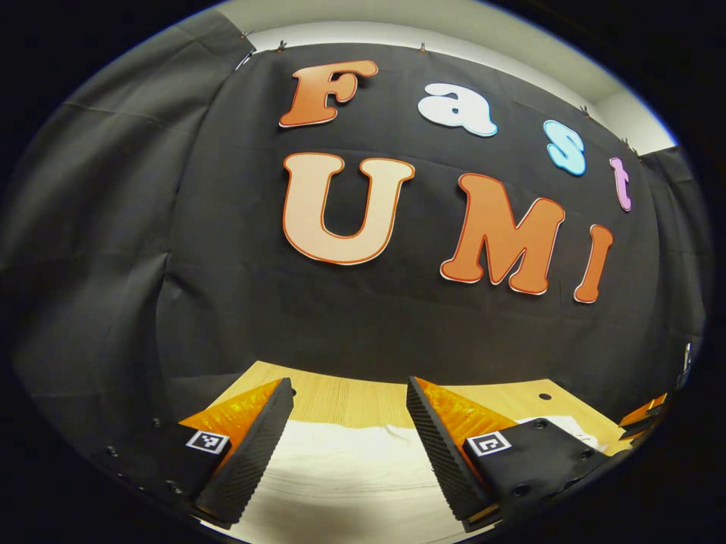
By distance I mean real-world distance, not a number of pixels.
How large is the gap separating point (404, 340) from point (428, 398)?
517 mm

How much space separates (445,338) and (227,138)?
2.826 ft

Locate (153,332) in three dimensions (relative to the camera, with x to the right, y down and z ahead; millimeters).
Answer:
(-575, 184, 458)

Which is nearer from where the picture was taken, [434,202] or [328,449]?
[328,449]

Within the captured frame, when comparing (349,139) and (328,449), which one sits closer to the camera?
(328,449)

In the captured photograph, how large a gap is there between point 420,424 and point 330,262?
0.494 m

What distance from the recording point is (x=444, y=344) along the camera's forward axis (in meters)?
0.601

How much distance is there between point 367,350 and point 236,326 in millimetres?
369

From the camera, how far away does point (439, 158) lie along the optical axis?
20.33 inches

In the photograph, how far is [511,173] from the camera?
51.1 centimetres

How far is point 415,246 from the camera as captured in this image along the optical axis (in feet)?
1.822

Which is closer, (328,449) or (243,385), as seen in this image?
(328,449)

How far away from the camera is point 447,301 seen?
576 millimetres

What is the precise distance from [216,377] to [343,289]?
50.7 cm

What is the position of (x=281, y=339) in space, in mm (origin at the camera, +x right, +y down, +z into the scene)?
(-219, 207, 603)

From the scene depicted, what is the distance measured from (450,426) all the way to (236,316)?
0.635 metres

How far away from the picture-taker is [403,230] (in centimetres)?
55.0

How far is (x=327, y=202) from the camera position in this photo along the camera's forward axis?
54.3 centimetres

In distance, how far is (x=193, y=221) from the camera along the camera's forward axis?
50.7cm

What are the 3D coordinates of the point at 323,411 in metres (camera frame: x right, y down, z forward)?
(-0.088, 0.364, 0.466)

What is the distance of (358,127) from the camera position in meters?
0.515
